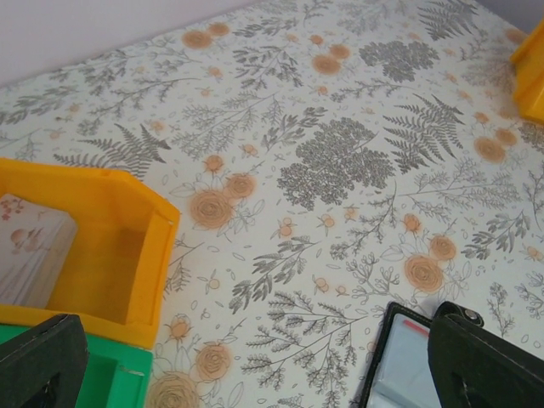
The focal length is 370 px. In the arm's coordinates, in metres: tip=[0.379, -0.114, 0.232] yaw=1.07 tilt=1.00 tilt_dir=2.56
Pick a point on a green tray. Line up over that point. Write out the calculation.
Green tray: at (121, 363)
Where the gripper would land: (223, 401)
Offset right in the picture ≈ -0.071 m
Offset up in the picture ≈ 0.019 m
Picture right, in the arm's axes = (cos(yaw), sin(yaw)) = (cos(1.07), sin(1.07)) = (0.480, 0.877)
Picture up, in the arm's axes = (-sin(yaw), cos(yaw)) = (-0.877, 0.480)
Move = offset right · picture right + offset up · picture up = -0.071 · (0.480, 0.877) + 0.019 · (-0.877, 0.480) = (-0.051, -0.053) m
New position = tip + move = (0.379, -0.114) + (-0.051, -0.053) = (0.328, -0.167) m
Length of the move = √((-0.051)² + (-0.053)²) = 0.074 m
Lined up already (within 0.02 m)? 0.074 ≥ 0.02, so no
